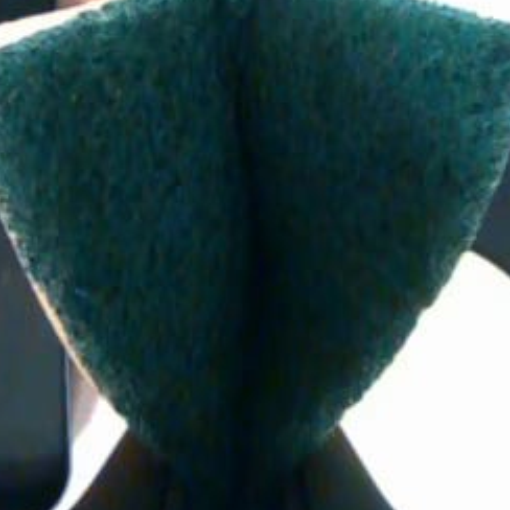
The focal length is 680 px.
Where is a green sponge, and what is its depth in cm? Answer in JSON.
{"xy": [241, 128], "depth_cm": 8.0}
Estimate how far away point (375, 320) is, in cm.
7.2
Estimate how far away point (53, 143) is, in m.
0.067
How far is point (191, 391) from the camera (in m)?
0.073
